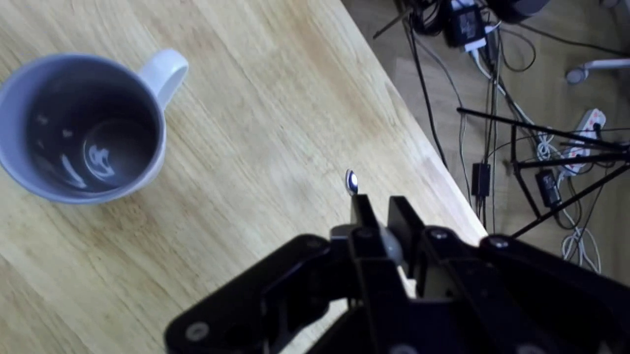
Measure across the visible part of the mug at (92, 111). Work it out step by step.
Physical size: about 8.3 cm
Edge pixels: (91, 55), (96, 202)
Size in pixels = sqrt((96 - 91)^2 + (202 - 55)^2) = 147 px
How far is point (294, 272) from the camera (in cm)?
10.5
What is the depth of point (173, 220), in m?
0.332
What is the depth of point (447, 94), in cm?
128.4
